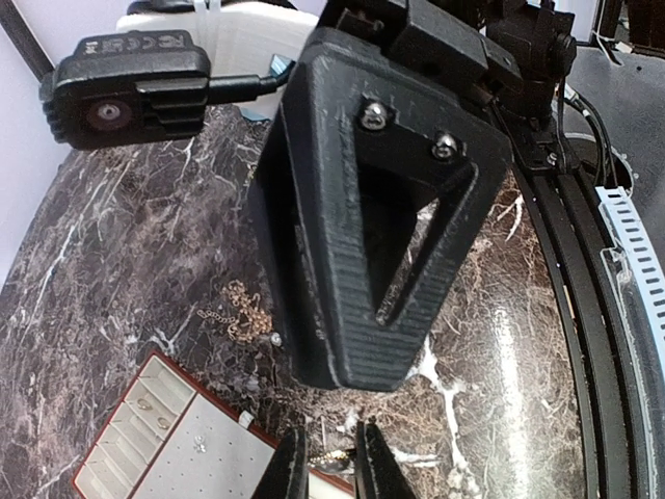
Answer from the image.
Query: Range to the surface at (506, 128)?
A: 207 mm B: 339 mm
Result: B
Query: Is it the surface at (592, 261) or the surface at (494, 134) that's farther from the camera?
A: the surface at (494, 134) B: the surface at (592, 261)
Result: B
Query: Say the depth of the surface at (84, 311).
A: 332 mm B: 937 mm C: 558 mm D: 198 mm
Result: A
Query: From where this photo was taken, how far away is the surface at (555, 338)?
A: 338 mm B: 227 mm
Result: B
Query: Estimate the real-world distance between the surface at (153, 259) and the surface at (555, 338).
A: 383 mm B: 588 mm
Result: A
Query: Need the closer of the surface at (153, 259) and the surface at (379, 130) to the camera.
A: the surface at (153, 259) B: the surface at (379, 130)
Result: B
